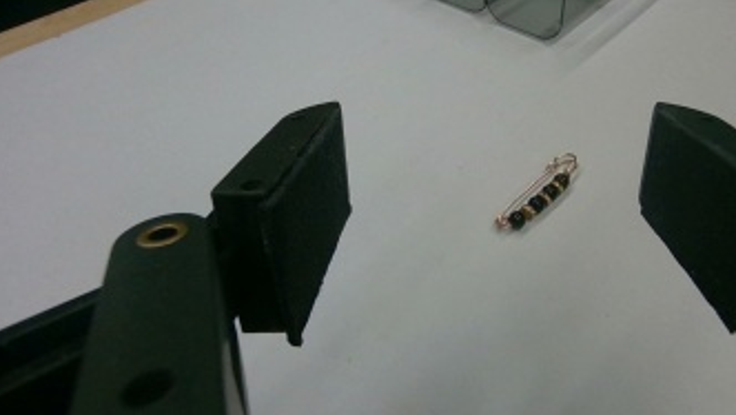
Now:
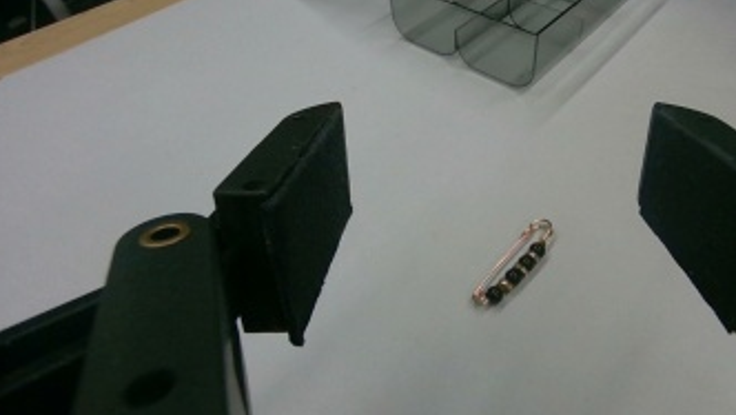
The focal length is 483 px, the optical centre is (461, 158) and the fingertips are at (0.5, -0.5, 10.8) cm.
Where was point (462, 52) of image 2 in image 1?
[491, 7]
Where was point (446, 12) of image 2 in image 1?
out of view
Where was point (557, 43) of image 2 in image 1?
out of view
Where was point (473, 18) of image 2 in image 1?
out of view
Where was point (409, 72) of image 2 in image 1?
[436, 29]
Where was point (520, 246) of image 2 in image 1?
[544, 178]
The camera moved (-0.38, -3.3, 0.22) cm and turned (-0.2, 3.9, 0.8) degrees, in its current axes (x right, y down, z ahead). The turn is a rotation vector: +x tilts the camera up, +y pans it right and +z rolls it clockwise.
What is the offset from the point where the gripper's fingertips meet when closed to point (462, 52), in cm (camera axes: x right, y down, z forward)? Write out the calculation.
Same point in image 1: (491, 7)
Lens distortion: small
Without the rotation = (491, 7) rotated by (0.2, -3.9, -0.8) degrees = (456, 5)
Shift in y = 5 - 52 = -47 px
Pixels from centre = 5 - 158 = -153 px
Depth = (focal length * move down - pixels from centre * move ahead) / shift = (483 * (-3.3) - (-153) * 0.22) / (-47) = (-1593.9 - (-33.66)) / (-47) = -1560.24 / (-47) = 33.2 cm
Right of the camera = (x - centre x) * depth / focal length = (462 - 461) * 33.2 / 483 = 0.1 cm
Down from the camera = (y - centre y) * depth / focal length = (52 - 158) * 33.2 / 483 = -7.3 cm
Offset = (right, down, depth) - fingertips = (0.1, -7.3, 33.2) - (0.5, -0.5, 10.8) = (-0.4, -6.8, 22.4) cm
Would closing now pinch that exact spot? no
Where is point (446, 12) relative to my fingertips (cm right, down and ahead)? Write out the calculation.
Same point in image 1: out of view, so can't triangulate
Depth by eye: about 31.0 cm
Right of the camera = (x - centre x) * depth / focal length = (446 - 461) * 31.0 / 483 = -1.0 cm
Down from the camera = (y - centre y) * depth / focal length = (12 - 158) * 31.0 / 483 = -9.4 cm
Offset = (right, down, depth) - fingertips = (-1.0, -9.4, 31.0) - (0.5, -0.5, 10.8) = (-1.5, -8.9, 20.2) cm
Would closing now pinch that exact spot? no
